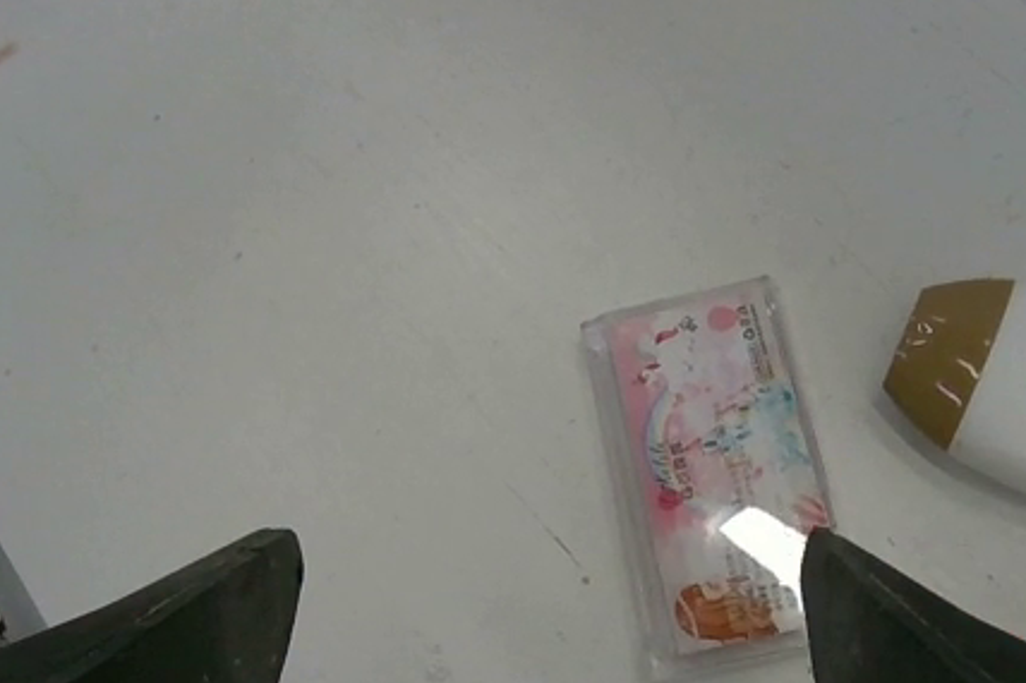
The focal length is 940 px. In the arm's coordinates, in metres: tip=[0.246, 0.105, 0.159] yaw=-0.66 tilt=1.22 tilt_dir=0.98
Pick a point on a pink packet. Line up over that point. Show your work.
Pink packet: pixel (703, 470)
Where the gripper would land: (649, 660)
Offset right in the picture ≈ 0.018 m
Offset up in the picture ≈ 0.054 m
Picture right, in the arm's axes = (cos(yaw), sin(yaw)) = (cos(-0.66), sin(-0.66)) = (0.790, -0.613)
Picture up, in the arm's axes = (-sin(yaw), cos(yaw)) = (0.613, 0.790)
Move = offset right × picture right + offset up × picture up = 0.018 × (0.790, -0.613) + 0.054 × (0.613, 0.790) = (0.047, 0.032) m
Target = tip + move = (0.246, 0.105) + (0.047, 0.032) = (0.293, 0.137) m
Distance to move = √(0.047² + 0.032²) = 0.057 m
Lined up to begin with (within 0.02 m)? 0.057 ≥ 0.02, so no
